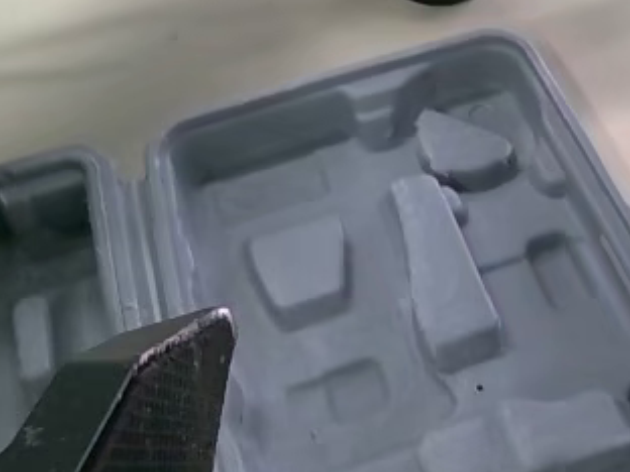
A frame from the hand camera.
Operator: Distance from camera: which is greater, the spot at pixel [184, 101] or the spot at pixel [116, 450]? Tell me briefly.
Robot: The spot at pixel [184, 101], by depth.
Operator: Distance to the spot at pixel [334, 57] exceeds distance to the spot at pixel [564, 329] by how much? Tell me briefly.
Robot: Something like 3.2 inches.
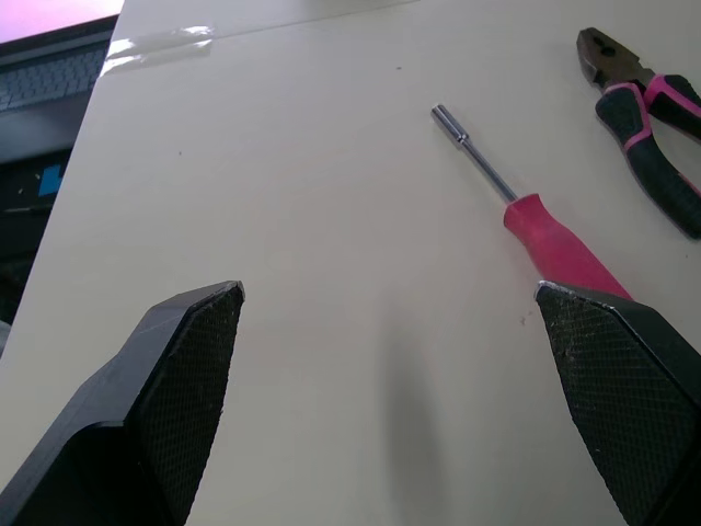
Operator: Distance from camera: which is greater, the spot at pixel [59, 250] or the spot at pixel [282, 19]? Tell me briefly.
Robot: The spot at pixel [282, 19], by depth.
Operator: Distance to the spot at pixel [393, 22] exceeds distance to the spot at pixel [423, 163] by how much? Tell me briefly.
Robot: Something like 3.2 inches.
